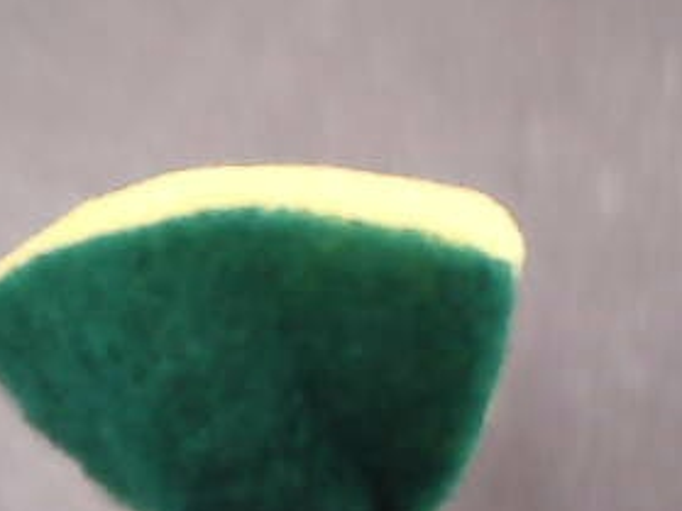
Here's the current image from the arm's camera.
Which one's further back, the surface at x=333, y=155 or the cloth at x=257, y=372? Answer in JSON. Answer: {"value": "surface at x=333, y=155"}
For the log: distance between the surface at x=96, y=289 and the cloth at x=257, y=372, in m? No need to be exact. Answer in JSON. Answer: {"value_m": 0.02}
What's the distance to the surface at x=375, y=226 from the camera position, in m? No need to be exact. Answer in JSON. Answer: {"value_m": 0.11}
